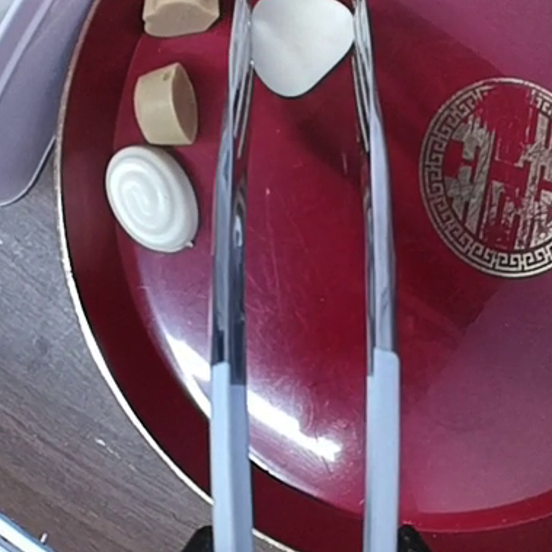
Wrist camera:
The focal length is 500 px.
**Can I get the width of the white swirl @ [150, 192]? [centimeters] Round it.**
3 cm

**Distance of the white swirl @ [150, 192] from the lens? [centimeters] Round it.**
15 cm

